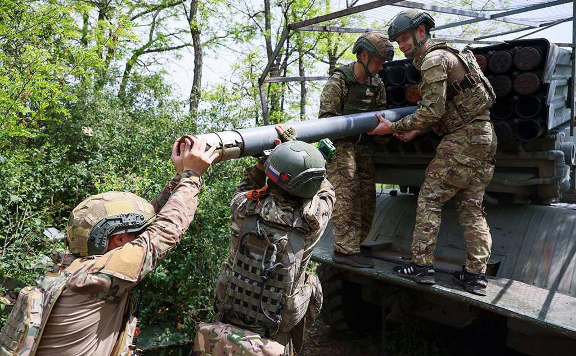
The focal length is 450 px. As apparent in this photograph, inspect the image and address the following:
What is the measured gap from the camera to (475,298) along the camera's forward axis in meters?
3.24

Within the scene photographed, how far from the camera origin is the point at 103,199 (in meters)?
2.12

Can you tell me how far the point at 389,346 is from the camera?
4641 millimetres

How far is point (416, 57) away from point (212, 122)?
10.8 feet

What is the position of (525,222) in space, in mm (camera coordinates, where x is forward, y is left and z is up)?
(3967, -2108, -400)

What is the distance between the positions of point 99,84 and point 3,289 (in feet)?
21.2

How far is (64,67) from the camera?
516cm

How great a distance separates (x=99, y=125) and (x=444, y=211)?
5867mm

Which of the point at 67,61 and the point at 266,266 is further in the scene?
the point at 67,61

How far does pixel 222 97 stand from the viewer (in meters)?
6.83

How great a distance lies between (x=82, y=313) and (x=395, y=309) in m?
3.00

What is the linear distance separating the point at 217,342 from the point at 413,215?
2827mm

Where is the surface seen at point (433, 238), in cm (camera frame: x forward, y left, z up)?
(368, -121, -50)

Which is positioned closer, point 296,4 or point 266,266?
point 266,266

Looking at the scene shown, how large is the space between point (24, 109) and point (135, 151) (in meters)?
2.66

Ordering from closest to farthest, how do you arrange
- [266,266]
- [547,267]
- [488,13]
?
1. [266,266]
2. [547,267]
3. [488,13]

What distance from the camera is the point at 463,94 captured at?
12.0 ft

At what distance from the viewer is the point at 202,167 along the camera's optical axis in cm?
242

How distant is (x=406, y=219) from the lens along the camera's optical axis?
4.68 meters

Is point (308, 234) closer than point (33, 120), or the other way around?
point (308, 234)

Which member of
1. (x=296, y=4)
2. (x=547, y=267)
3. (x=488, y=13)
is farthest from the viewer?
(x=296, y=4)

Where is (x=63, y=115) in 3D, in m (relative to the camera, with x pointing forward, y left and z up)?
(7.46, 3.76, 1.05)

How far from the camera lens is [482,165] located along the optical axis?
369 centimetres
